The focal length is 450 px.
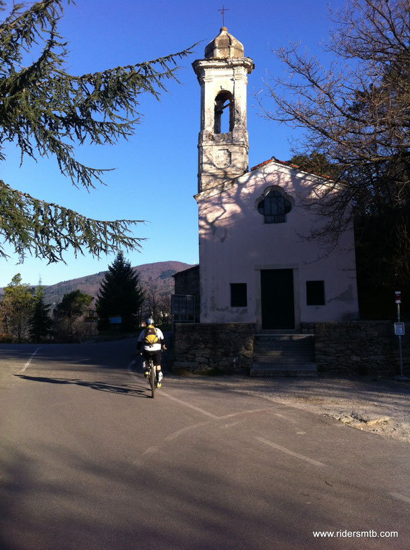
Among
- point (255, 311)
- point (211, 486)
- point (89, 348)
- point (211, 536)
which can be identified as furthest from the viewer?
point (89, 348)

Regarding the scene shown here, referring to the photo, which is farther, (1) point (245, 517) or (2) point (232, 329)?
(2) point (232, 329)

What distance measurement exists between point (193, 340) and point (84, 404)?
221 inches

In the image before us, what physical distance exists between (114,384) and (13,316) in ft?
162

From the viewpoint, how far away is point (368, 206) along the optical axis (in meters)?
18.8

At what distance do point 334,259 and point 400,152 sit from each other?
568 centimetres

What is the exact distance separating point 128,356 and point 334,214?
11241mm

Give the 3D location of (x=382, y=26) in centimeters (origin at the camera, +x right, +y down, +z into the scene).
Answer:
(499, -696, 1256)

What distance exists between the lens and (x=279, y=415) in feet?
26.9

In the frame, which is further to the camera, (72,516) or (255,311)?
(255,311)

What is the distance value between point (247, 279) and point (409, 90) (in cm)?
861

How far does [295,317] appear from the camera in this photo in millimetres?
17438

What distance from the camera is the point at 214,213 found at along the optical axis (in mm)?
18172

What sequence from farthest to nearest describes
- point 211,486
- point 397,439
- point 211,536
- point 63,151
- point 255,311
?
point 255,311
point 63,151
point 397,439
point 211,486
point 211,536

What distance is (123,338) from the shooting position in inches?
1538

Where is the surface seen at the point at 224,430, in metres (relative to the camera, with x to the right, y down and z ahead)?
(0.31, 2.44, 7.02)

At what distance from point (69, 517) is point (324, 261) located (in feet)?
48.5

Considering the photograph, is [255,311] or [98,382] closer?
[98,382]

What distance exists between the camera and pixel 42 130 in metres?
11.7

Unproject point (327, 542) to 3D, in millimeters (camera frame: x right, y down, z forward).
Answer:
(935, 2043, 3418)

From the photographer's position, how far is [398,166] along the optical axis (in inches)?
532

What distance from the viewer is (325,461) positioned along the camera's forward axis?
17.9 feet

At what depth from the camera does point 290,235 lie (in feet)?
57.9
